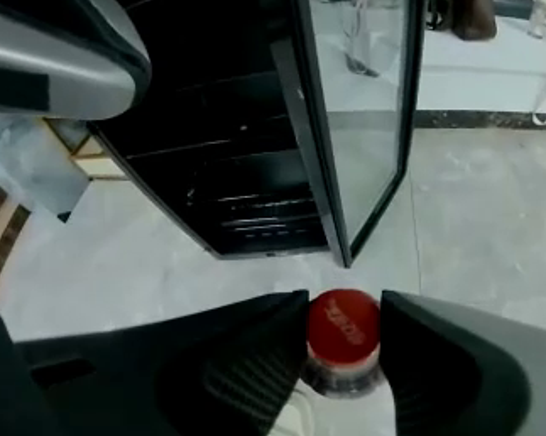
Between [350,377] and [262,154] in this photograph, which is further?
[262,154]

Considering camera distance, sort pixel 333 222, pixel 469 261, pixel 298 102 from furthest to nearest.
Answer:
1. pixel 469 261
2. pixel 333 222
3. pixel 298 102

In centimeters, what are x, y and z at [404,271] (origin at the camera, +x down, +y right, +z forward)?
(15.9, 35.3, 64.5)

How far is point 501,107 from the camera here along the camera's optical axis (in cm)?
64.7

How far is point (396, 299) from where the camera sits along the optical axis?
0.090m

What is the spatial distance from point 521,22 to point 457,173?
0.703 meters

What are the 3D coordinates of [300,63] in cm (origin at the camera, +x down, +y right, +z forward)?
(-15.0, 2.0, 22.1)

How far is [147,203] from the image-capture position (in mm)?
1094

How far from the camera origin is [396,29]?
0.355 metres

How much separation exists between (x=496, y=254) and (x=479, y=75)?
60.9 centimetres

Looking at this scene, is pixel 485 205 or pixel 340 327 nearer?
pixel 340 327

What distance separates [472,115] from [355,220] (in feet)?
2.254

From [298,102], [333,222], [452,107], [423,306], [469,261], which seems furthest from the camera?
[452,107]

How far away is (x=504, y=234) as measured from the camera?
571mm

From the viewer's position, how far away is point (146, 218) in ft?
3.453

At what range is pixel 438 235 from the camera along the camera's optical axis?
65.3 cm

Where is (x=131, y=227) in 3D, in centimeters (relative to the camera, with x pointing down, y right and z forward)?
(5.1, -58.6, 105.7)

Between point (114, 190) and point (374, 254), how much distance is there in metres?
1.213

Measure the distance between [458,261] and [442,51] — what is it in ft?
2.168

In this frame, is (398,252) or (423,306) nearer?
(423,306)

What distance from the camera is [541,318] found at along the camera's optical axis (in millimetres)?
432

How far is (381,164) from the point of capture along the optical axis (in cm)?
60.0

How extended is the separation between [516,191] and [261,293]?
35.24 inches
